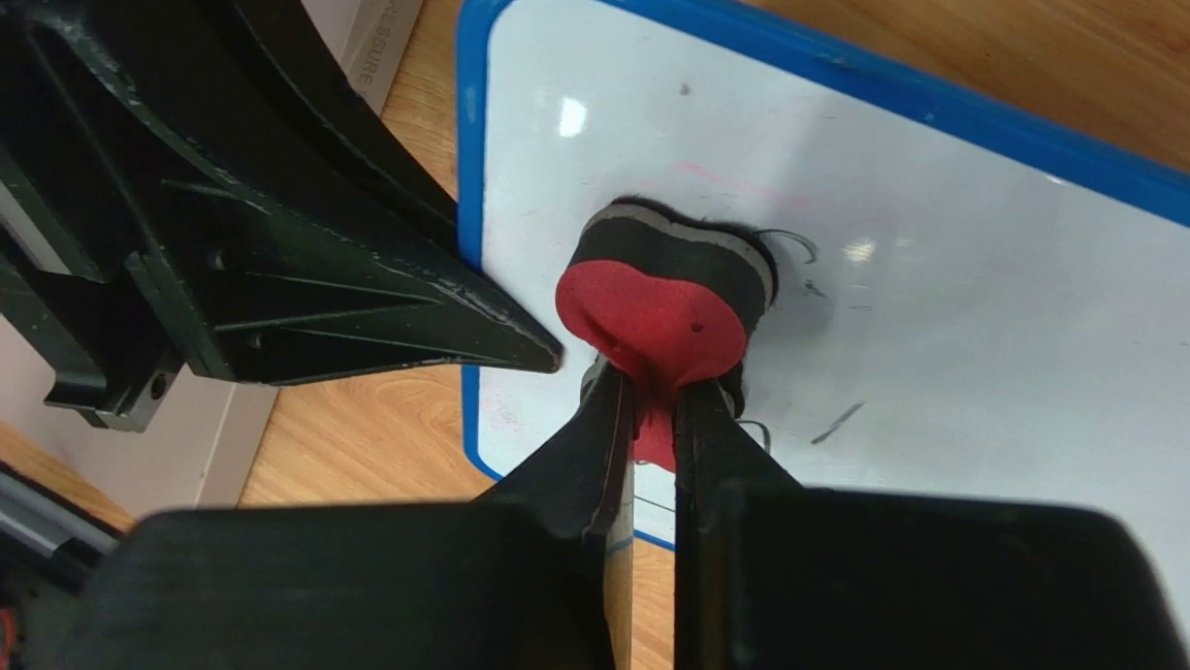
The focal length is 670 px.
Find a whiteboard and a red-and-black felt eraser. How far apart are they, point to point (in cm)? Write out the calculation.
Whiteboard: pixel (1025, 346), depth ≈ 12.0 cm
Red-and-black felt eraser: pixel (667, 281), depth ≈ 11.4 cm
Offset in the image plane ≈ 6.6 cm
Depth offset = 12.0 - 11.4 = 0.6 cm
Straight-line distance = √(offset in the image plane² + depth offset²) = √(6.6² + 0.6²) = 6.6 cm
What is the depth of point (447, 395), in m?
0.293
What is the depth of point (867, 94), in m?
0.097
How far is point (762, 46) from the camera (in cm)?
9.7
